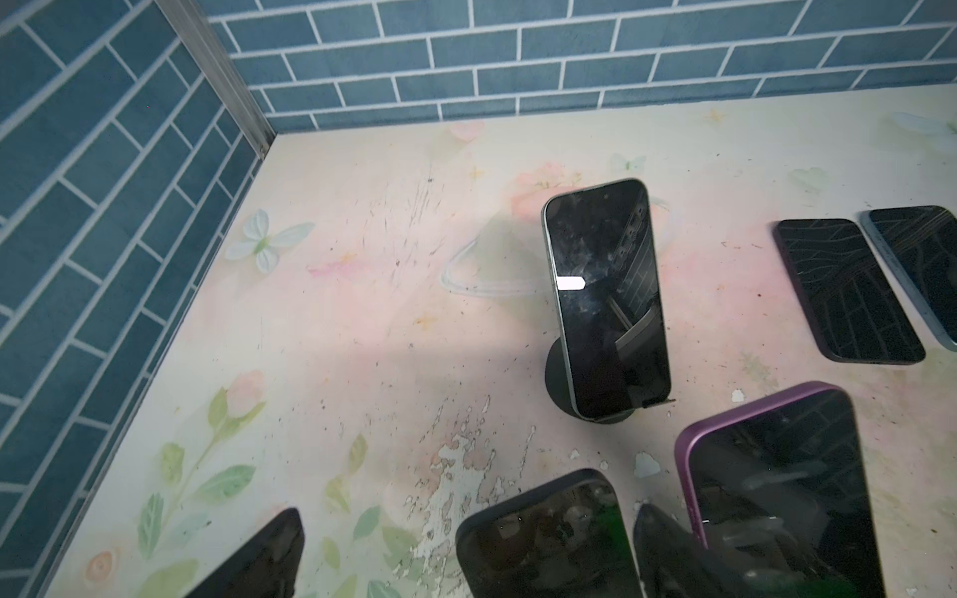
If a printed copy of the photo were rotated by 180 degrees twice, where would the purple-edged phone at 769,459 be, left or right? right
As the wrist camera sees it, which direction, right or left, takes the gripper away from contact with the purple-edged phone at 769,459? left
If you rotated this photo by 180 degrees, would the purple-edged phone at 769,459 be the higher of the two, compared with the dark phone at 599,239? yes
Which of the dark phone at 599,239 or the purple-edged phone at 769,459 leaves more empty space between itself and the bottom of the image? the dark phone
